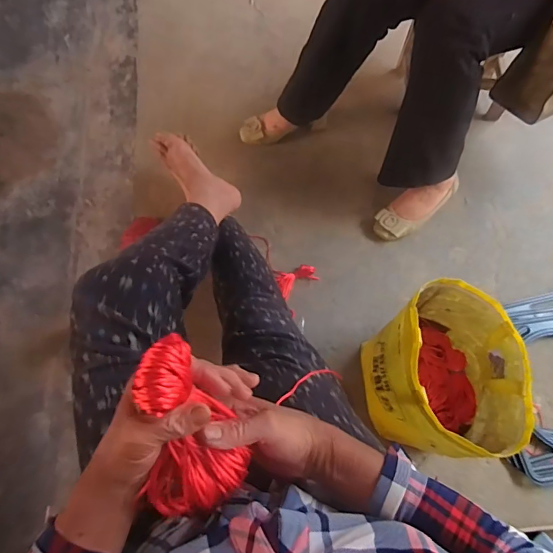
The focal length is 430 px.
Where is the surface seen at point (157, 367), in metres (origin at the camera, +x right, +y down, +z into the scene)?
(-0.091, 0.070, 0.331)

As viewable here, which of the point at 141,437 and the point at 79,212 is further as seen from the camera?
the point at 79,212

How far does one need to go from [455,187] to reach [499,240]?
0.570ft

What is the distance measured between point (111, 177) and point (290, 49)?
2.117 ft

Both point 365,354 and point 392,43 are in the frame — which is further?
point 392,43

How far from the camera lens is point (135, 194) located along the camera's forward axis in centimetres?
108.3

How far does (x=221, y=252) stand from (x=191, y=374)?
52.8cm

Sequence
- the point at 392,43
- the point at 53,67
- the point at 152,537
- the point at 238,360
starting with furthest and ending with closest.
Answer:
the point at 53,67 > the point at 392,43 > the point at 238,360 > the point at 152,537

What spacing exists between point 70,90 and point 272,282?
93.1 centimetres

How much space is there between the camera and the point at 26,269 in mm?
1036

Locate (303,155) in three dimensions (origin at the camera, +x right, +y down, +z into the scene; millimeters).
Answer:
(72, -319, 1138)

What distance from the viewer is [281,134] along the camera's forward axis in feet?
3.697

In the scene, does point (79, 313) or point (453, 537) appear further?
point (79, 313)

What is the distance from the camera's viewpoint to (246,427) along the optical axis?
14.32 inches

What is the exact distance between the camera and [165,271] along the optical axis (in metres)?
0.605

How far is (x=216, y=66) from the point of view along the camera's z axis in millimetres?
1270

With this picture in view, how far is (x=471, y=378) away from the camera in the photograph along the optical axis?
2.841ft

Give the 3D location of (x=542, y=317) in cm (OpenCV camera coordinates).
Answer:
(59.5, 9.2, 96.6)

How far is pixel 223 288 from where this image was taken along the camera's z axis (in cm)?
82.4

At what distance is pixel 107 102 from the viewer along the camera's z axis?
124.7 centimetres

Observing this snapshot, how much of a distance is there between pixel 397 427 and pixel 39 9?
5.342 ft

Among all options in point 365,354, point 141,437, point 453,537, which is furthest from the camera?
point 365,354

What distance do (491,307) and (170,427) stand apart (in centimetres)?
60.0
